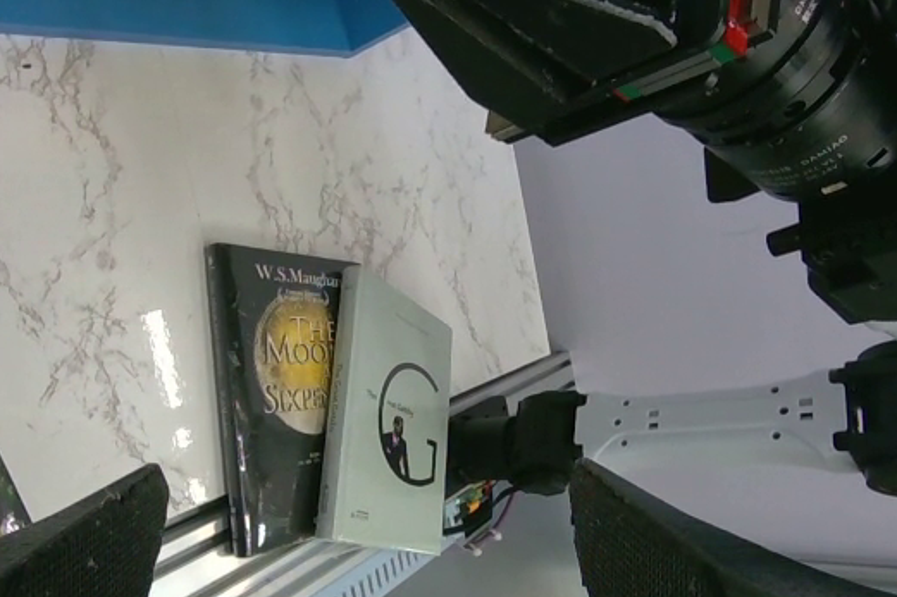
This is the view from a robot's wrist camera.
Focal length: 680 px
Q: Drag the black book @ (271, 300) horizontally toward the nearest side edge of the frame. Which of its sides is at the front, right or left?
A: left
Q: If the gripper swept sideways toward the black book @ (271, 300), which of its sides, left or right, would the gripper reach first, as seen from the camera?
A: right
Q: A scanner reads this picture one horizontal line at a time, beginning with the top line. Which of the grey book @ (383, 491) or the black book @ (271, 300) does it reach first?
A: the black book
